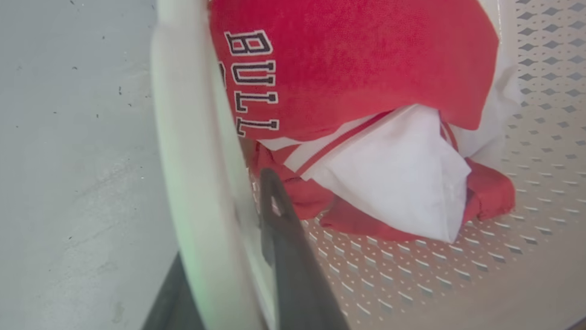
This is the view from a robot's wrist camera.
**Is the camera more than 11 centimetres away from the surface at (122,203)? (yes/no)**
yes

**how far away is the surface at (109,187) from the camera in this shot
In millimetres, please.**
approximately 207 millimetres

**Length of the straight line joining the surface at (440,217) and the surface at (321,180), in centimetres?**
approximately 6.9 centimetres

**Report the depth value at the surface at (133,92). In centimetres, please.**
approximately 19.6 centimetres

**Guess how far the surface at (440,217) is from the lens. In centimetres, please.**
approximately 17.6 centimetres

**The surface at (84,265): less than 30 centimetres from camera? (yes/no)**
yes

